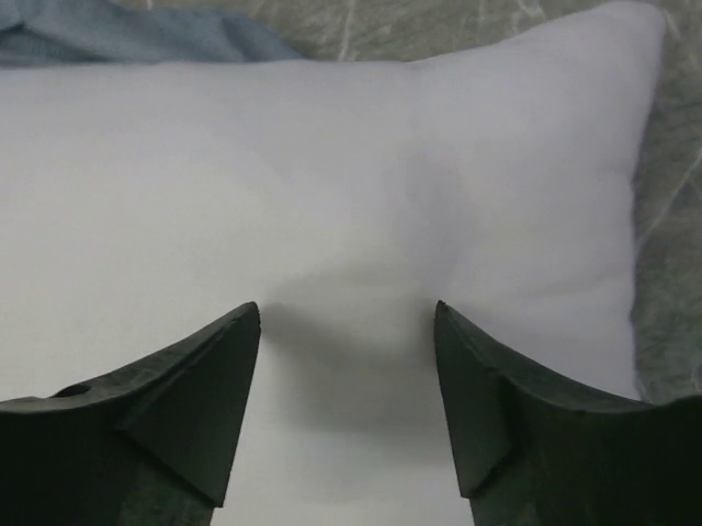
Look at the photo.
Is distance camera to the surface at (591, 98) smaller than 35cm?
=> Yes
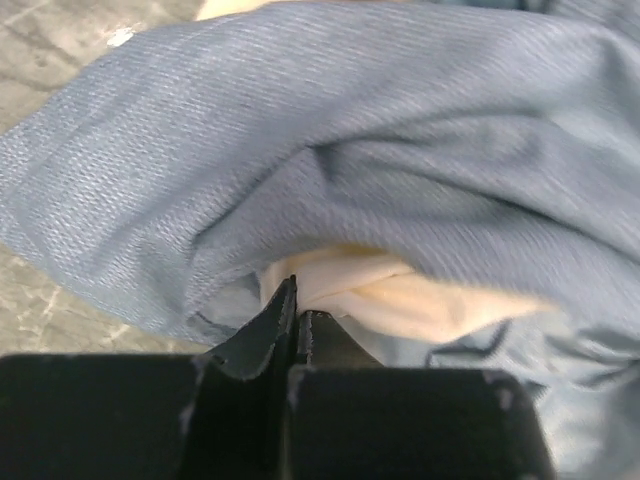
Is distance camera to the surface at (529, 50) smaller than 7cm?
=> No
